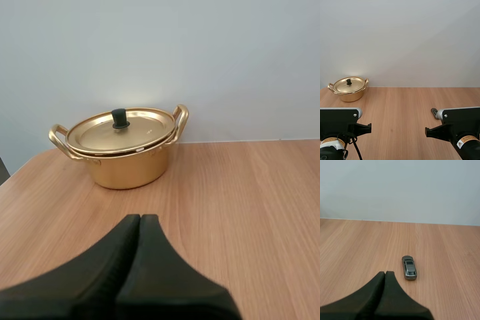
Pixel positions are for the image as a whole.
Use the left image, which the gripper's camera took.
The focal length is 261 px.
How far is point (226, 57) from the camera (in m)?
0.413
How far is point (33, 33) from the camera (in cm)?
42.9
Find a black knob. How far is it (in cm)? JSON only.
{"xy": [120, 119], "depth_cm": 38.9}
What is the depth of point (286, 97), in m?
0.436
